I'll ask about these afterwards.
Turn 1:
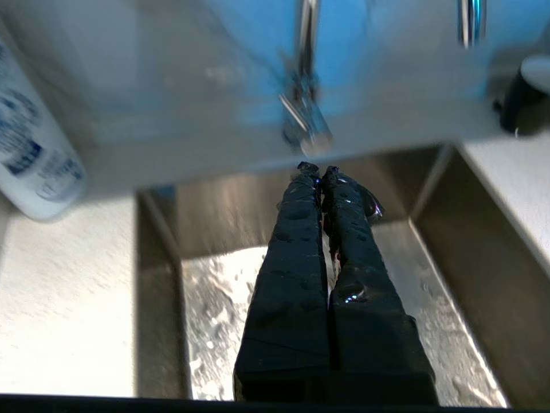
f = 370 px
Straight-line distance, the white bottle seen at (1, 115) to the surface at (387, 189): 55cm.
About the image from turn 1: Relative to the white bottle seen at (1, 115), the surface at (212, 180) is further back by 14cm.
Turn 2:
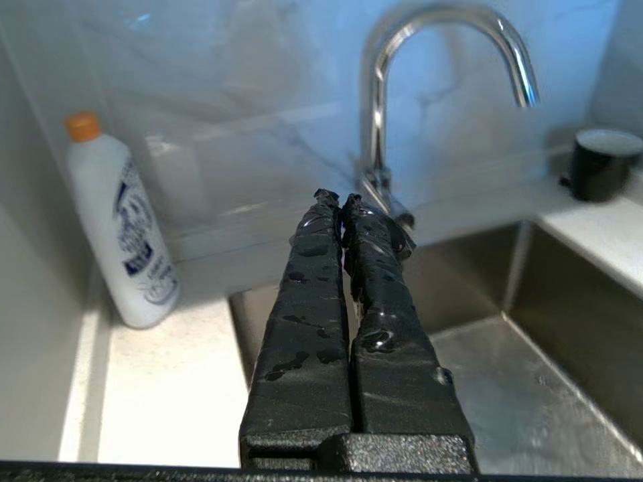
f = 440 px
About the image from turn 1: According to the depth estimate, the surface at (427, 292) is 65cm from the camera.
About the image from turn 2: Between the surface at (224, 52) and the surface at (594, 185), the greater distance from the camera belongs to the surface at (594, 185).
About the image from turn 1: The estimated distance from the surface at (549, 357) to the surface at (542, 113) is 34cm.
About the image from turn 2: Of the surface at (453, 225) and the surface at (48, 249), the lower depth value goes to the surface at (48, 249).
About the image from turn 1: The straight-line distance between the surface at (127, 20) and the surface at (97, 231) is 26cm.
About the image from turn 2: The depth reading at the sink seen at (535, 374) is 71cm.
